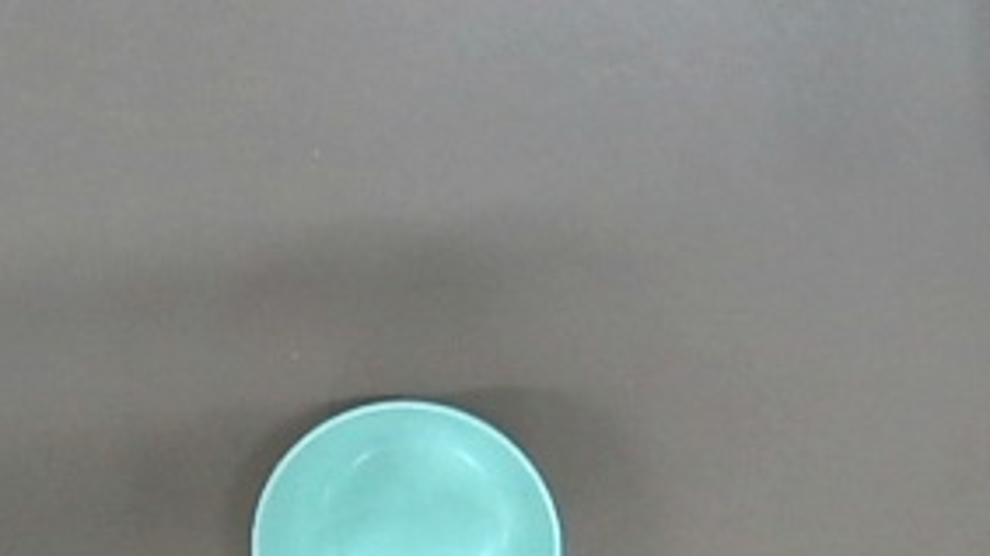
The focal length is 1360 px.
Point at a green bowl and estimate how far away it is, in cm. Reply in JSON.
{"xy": [411, 550], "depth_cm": 63.1}
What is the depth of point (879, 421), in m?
0.62
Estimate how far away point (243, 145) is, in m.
0.61
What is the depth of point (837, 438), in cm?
62.3
